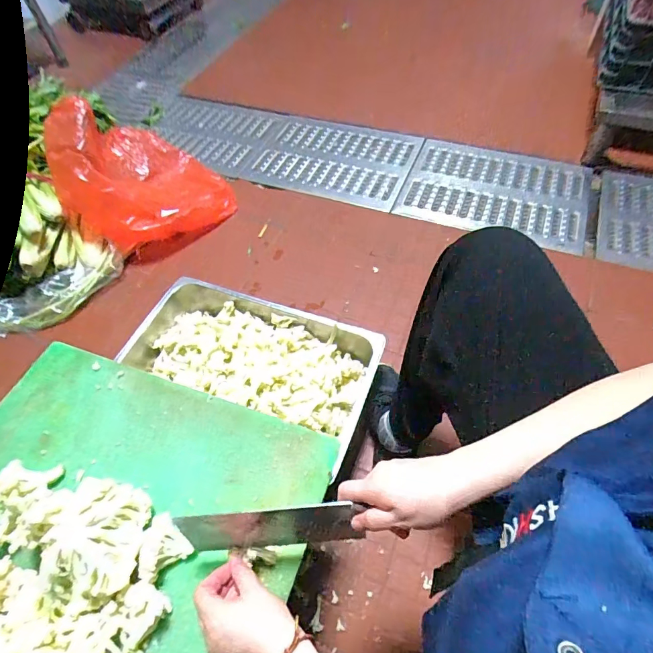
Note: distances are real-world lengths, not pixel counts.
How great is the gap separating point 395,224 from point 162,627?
1139 millimetres

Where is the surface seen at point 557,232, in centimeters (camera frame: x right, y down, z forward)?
(72.6, -29.4, 125.9)

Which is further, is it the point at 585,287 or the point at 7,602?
the point at 585,287

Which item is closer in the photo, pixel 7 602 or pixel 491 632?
pixel 491 632

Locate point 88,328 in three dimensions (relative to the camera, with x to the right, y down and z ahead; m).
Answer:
(-0.695, 0.005, 1.171)

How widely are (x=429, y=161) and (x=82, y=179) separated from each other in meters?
1.132

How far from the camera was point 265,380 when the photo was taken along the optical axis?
83.0 centimetres

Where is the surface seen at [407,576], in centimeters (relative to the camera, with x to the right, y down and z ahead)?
(15.3, 47.0, 75.2)

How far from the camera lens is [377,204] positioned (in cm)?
133.9

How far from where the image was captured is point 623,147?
1396 millimetres

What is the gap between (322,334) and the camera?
0.930 metres

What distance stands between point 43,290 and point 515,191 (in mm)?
1497

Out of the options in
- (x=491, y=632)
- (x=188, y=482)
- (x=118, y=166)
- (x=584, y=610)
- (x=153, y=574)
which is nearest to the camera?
(x=584, y=610)

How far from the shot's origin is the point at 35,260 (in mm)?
1106

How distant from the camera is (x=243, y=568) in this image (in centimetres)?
45.5

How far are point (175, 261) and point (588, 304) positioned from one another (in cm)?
118.6

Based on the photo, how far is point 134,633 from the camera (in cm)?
45.6

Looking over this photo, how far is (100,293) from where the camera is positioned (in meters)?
1.165

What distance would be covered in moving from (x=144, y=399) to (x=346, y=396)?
1.329 feet

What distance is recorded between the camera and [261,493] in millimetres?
549

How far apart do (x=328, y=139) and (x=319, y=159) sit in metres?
0.146

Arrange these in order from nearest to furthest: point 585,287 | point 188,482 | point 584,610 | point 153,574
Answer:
point 584,610 < point 153,574 < point 188,482 < point 585,287

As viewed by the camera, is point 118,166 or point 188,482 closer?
point 188,482
